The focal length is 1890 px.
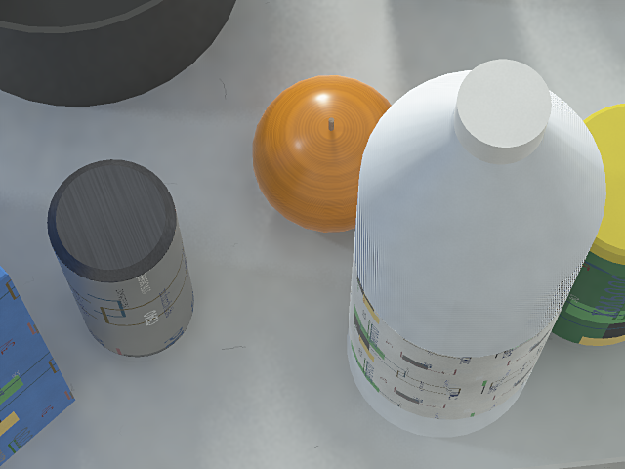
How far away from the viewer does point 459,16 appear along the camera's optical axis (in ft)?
3.108

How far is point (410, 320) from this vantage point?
71.0cm

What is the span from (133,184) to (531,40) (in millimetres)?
258

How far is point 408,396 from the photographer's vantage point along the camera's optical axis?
81.8 centimetres

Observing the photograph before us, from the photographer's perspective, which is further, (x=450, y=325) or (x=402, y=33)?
(x=402, y=33)

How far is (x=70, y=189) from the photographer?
0.777m

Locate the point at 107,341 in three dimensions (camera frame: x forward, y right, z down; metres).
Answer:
(0.872, -0.094, 0.049)

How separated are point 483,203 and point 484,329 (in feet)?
0.268

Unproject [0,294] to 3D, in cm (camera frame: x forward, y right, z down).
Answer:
(69.9, -11.5, 2.2)

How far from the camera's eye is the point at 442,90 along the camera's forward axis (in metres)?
0.656

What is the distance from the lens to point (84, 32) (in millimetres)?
844

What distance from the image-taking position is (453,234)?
64.1 cm

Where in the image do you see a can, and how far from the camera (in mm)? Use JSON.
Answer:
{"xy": [122, 256], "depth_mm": 769}

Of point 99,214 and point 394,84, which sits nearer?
point 99,214

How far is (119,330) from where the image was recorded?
0.844m

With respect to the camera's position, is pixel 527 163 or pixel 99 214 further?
pixel 99 214

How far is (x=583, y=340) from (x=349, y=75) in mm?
176

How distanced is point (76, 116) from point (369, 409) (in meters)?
0.205
